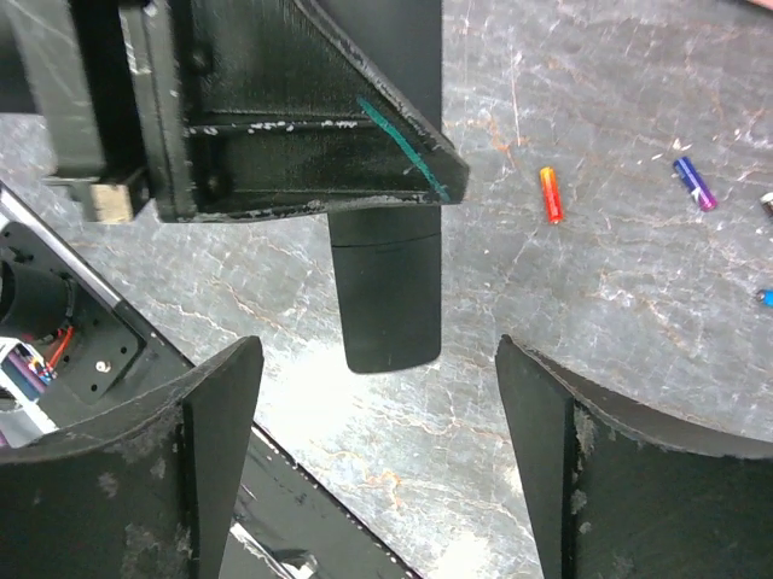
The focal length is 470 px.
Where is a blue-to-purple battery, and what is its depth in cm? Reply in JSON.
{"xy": [689, 174], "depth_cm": 34.2}
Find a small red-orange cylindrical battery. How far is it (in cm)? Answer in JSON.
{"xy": [551, 193], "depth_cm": 35.7}
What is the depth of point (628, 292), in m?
0.342
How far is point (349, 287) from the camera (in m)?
0.164
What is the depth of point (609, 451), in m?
0.078
